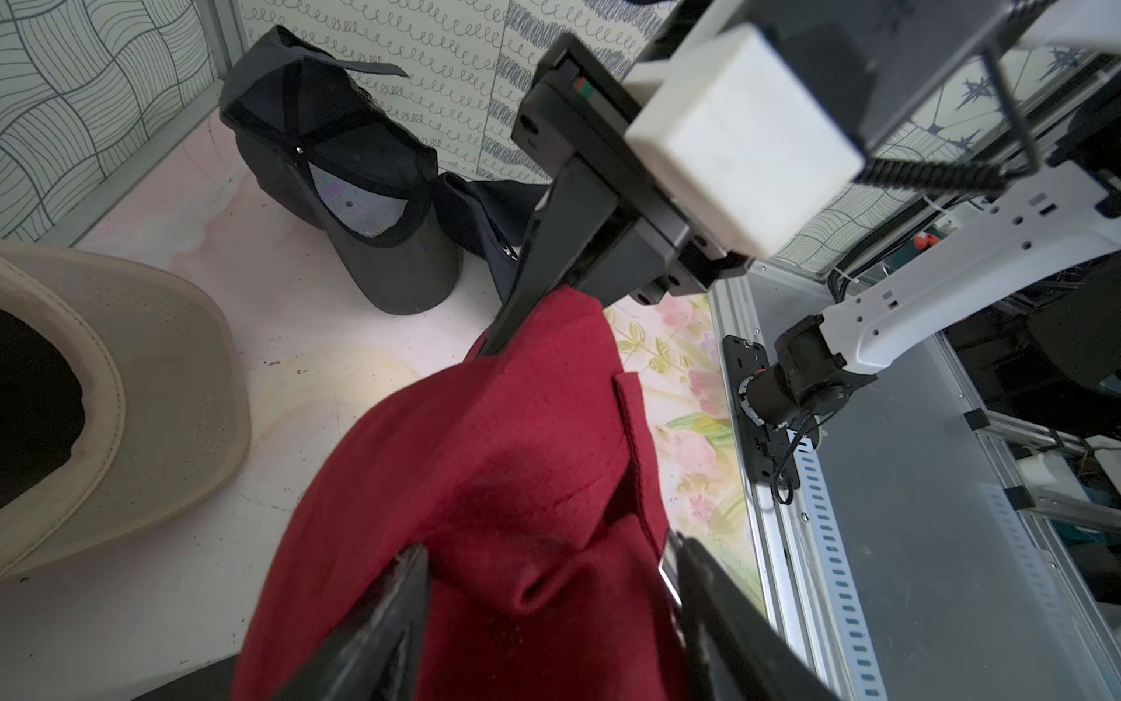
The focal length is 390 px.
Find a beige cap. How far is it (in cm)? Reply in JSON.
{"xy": [138, 332], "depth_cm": 28.5}
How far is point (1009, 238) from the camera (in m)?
0.29
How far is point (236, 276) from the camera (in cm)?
38.7
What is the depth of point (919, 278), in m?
0.34
